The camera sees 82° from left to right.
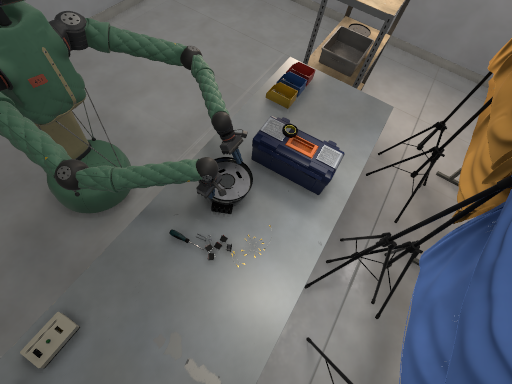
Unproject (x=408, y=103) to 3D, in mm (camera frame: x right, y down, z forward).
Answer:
(1629, -945, 3133)

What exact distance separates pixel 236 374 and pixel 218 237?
0.52 meters

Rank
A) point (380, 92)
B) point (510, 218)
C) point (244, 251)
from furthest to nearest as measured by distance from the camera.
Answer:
point (380, 92) → point (244, 251) → point (510, 218)

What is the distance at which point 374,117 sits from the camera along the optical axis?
183.1 centimetres

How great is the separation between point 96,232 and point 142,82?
153.0 centimetres

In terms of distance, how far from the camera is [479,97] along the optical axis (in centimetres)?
335.3

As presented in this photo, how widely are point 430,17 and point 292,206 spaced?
10.721ft

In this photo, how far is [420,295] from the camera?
129.3cm

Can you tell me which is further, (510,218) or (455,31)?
(455,31)

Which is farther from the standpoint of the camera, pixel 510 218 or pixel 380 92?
pixel 380 92

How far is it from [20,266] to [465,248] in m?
2.39

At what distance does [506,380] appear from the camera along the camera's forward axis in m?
0.61

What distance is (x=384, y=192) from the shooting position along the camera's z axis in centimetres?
248.4

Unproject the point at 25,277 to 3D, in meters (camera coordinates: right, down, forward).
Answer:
(-1.412, 0.524, 1.797)

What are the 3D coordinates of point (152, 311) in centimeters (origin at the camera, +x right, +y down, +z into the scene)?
(-39.2, 45.3, 111.2)

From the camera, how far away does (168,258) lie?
122.1cm

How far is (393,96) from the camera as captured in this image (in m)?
3.16

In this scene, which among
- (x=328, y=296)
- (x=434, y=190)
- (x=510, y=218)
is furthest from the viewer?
(x=434, y=190)

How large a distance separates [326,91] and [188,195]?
114.5 centimetres

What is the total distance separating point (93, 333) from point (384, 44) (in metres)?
2.85

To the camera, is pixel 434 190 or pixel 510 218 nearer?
pixel 510 218

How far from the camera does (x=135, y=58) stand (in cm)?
293.9

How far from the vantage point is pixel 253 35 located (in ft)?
11.16
